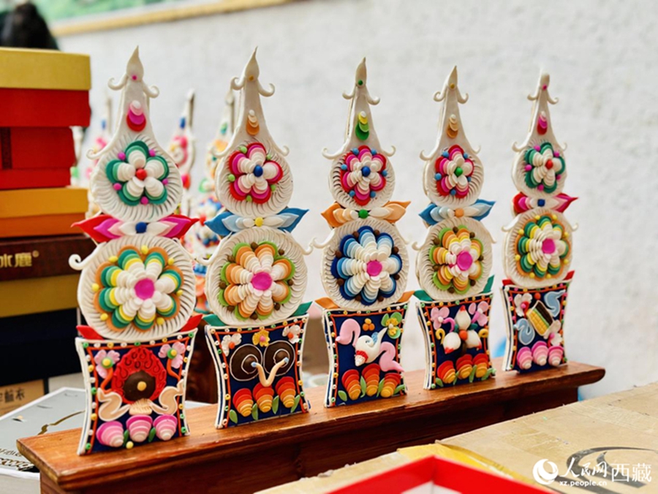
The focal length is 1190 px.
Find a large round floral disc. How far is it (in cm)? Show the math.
Position in the image: (137, 289)
Opposite edges: (80, 302), (193, 275)
Apparent size = sqrt((193 - 80)^2 + (302 - 275)^2) = 116 px
Physical size ≈ 10.2 cm
Depth = focal length * physical size / apparent size = 1190 * 10.2 / 116 = 104.6 cm
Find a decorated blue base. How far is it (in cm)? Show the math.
Position in the image: (258, 368)
Opposite edges: (239, 424), (300, 305)
Apparent size = sqrt((300 - 239)^2 + (424 - 305)^2) = 134 px
Physical size ≈ 12.5 cm
Depth = focal length * physical size / apparent size = 1190 * 12.5 / 134 = 111.0 cm
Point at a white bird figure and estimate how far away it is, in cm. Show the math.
Position in the image: (368, 346)
Opposite edges: (341, 328), (403, 370)
Apparent size = sqrt((403 - 341)^2 + (370 - 328)^2) = 75 px
Physical size ≈ 7.4 cm
Depth = focal length * physical size / apparent size = 1190 * 7.4 / 75 = 117.4 cm
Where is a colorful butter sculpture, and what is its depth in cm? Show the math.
Position in the image: (134, 286)
Opposite edges: (131, 447), (137, 50)
Apparent size = sqrt((137 - 131)^2 + (447 - 50)^2) = 397 px
Physical size ≈ 35.0 cm
Depth = focal length * physical size / apparent size = 1190 * 35.0 / 397 = 104.9 cm
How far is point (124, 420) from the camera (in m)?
1.043
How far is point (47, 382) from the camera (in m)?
1.431
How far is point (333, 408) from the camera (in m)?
1.152
